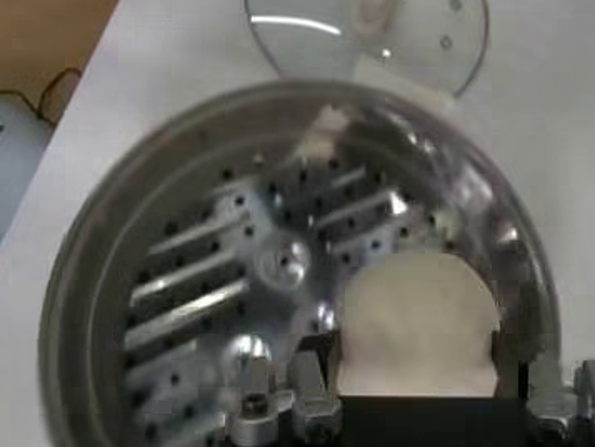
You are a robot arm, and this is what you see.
Of point (347, 155) and point (460, 39), which is a longer way from the camera? Use a full sentence. Answer: Out of point (347, 155) and point (460, 39), the one further from the camera is point (460, 39).
Of point (210, 174) and point (149, 117), which is a longer way from the camera? Use a full sentence. Answer: Out of point (210, 174) and point (149, 117), the one further from the camera is point (149, 117).
Of point (455, 327) and point (307, 279), which is a longer way from the camera? Use a full sentence. Answer: Out of point (455, 327) and point (307, 279), the one further from the camera is point (307, 279).
So how far away from us is point (182, 135) in this picture? Use a full sentence. Answer: In camera coordinates, point (182, 135) has a depth of 13.5 inches.
Could you work out the distance between point (347, 155) and point (460, 39)? Use a full sentence. Answer: Going straight from point (347, 155) to point (460, 39) covers 11.5 inches.
how far away is point (149, 117) from point (210, 174)
Use a full sentence. Answer: As the crow flies, point (210, 174) to point (149, 117) is 7.8 inches.
